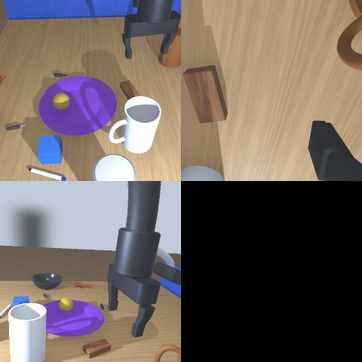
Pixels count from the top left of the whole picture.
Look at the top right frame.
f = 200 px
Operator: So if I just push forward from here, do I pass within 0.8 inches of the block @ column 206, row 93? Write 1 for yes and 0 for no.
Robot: 0
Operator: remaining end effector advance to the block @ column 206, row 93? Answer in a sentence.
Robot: To be level with the block @ column 206, row 93, the gripper must still advance 8.6 centimetres.
